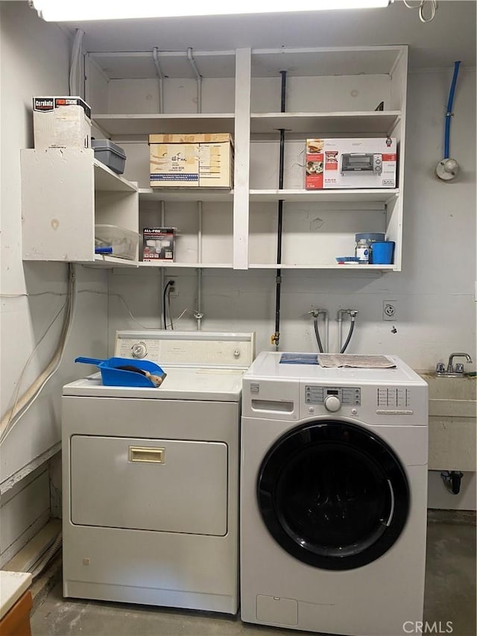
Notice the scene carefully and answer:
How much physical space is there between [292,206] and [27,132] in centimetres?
139

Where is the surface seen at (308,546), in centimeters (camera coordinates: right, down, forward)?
(27, 88, 168)

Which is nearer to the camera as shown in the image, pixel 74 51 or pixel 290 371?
pixel 290 371

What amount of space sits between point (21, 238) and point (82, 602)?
5.18 ft

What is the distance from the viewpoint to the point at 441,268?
2.49 m

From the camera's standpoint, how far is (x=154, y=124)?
2.37 m

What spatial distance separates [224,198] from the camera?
247 cm

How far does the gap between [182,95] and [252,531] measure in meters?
2.32

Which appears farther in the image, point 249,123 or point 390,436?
point 249,123

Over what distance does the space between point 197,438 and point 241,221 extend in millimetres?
1122

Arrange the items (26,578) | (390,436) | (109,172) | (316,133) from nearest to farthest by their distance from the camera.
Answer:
(26,578), (390,436), (109,172), (316,133)

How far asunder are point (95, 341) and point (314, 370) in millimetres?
1320

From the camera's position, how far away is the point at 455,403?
7.70 ft

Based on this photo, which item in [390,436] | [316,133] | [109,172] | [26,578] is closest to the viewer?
[26,578]

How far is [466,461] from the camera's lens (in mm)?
2354

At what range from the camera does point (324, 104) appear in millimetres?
2459

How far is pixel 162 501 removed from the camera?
1783 mm

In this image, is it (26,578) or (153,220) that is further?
(153,220)

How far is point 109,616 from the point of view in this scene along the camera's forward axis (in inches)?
71.1

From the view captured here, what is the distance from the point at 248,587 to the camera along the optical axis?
174 cm

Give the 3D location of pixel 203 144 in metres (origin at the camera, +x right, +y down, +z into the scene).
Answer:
(-0.18, -0.86, 2.15)

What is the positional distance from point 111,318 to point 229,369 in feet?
2.95

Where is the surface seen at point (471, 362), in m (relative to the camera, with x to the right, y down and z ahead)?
(1.34, 0.26, 2.50)
